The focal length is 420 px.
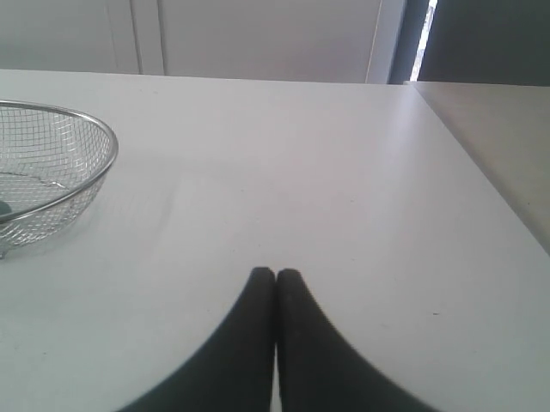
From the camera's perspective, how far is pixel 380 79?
116.9 centimetres

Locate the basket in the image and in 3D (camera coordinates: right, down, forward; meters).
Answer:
[101,177], at (-0.145, -0.010, 0.357)

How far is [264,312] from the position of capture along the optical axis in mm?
93

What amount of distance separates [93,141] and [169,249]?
0.146 meters

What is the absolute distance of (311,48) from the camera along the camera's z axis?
3.611 ft

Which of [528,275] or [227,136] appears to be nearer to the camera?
[528,275]

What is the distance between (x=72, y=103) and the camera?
62.5 cm

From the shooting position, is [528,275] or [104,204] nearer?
[528,275]

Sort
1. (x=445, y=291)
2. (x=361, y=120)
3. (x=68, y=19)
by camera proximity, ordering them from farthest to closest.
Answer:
(x=68, y=19)
(x=361, y=120)
(x=445, y=291)

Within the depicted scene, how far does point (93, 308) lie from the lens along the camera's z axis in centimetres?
32.5

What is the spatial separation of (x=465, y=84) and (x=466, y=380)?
2.151ft

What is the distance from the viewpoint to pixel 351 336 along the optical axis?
1.047 feet

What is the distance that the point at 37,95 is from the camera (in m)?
0.639

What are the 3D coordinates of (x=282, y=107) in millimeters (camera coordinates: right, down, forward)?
(12, -129, 667)

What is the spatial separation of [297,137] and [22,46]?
2.922 feet

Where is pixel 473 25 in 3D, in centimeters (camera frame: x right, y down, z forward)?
(42.7, -35.1, 91.5)

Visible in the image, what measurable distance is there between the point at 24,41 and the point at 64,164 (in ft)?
2.701

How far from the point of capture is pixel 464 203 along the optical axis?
480mm
